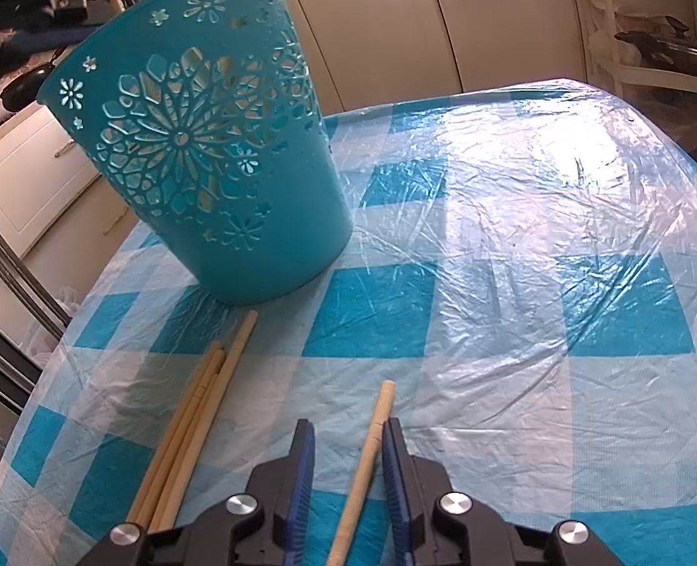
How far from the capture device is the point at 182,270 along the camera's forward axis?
0.265m

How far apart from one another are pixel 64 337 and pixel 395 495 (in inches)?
12.80

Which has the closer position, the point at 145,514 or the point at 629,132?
the point at 145,514

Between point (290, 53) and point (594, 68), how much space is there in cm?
99.2

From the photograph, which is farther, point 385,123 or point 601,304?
point 385,123

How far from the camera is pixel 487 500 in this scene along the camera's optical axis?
9.7 centimetres

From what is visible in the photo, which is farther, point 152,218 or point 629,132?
point 629,132

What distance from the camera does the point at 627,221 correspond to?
0.512 ft

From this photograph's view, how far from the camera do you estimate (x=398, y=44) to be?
930 mm

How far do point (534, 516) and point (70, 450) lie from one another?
242 mm

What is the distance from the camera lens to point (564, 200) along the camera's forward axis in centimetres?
18.3

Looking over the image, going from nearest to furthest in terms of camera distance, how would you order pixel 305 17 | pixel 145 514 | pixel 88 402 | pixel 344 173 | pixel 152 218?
pixel 145 514 < pixel 152 218 < pixel 88 402 < pixel 344 173 < pixel 305 17

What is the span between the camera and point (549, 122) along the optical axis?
0.247 meters

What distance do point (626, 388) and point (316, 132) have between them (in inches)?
6.73

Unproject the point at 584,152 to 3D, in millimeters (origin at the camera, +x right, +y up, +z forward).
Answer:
(153, 92, 208)

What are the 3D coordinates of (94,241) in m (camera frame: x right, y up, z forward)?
(-0.839, 0.168, 1.073)

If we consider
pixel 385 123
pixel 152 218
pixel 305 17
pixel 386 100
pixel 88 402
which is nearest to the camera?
pixel 152 218

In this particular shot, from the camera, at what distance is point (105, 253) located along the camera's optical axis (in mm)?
1119

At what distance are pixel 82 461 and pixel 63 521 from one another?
39 millimetres

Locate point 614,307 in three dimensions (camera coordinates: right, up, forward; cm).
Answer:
(10.7, -0.6, 12.8)

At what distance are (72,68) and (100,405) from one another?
7.37 inches

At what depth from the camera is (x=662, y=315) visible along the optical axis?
0.115 m

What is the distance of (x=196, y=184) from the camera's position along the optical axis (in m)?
0.151
